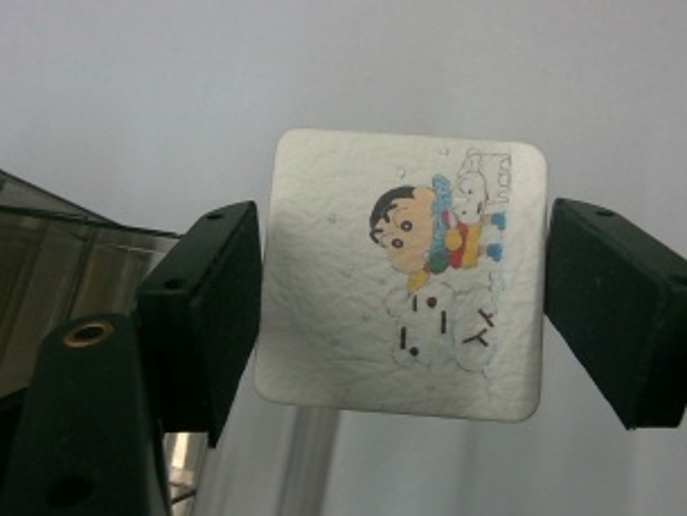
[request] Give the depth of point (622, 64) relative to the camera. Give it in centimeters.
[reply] 18.2 cm.
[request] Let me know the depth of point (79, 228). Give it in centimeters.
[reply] 18.2 cm.
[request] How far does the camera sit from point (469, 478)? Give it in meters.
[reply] 0.161 m.
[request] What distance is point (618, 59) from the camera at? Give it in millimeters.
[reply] 183 mm.
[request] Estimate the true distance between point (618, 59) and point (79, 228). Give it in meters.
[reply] 0.213 m.
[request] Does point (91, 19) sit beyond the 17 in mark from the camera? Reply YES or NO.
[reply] NO.
